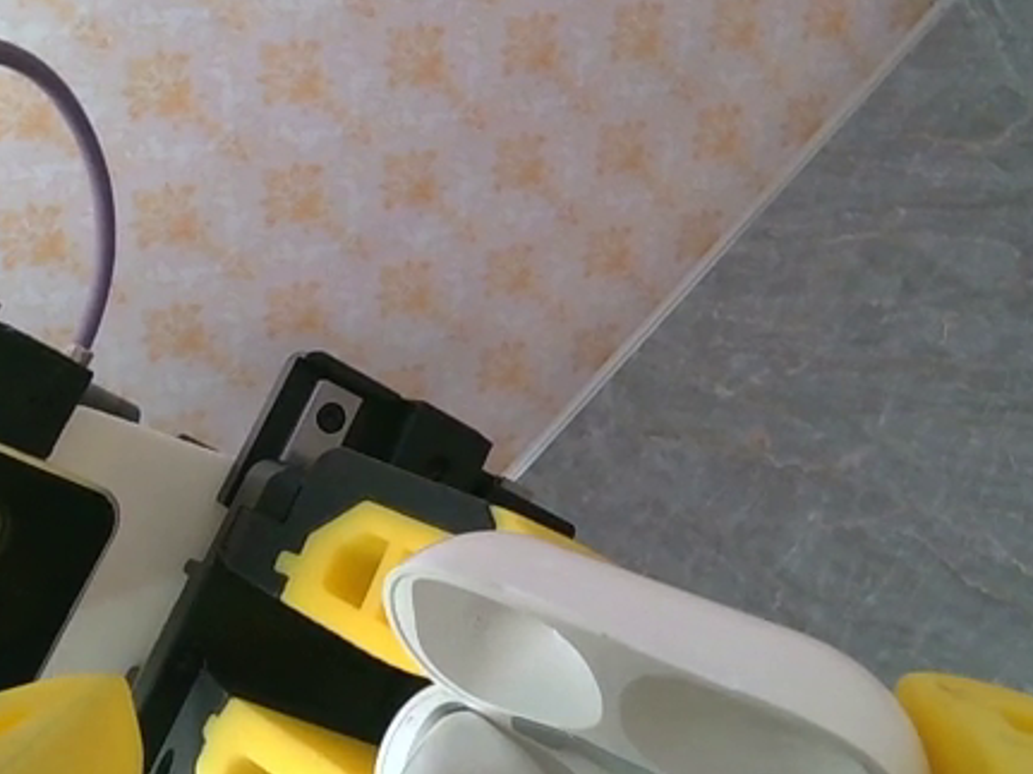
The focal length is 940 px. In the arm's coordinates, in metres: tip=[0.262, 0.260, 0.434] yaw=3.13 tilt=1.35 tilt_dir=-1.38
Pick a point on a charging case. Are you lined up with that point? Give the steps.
Charging case: pixel (669, 751)
Spot straight below the gripper: (549, 737)
Gap right in the image ~ 0.012 m
Gap up in the image ~ -0.004 m
Image right, in the arm's axes = (cos(yaw), sin(yaw)) = (cos(3.13), sin(3.13)) = (-1.000, 0.012)
Image up, in the arm's axes = (-sin(yaw), cos(yaw)) = (-0.012, -1.000)
Move = gap right * image right + gap up * image up = 0.012 * (-1.000, 0.012) + (-0.004) * (-0.012, -1.000) = (-0.012, 0.004) m
Target = tip + move = (0.262, 0.260) + (-0.012, 0.004) = (0.250, 0.264) m
Length of the move = sqrt((-0.012)**2 + 0.004**2) = 0.013 m
Lined up (within 0.02 m)? 0.013 < 0.02, so yes
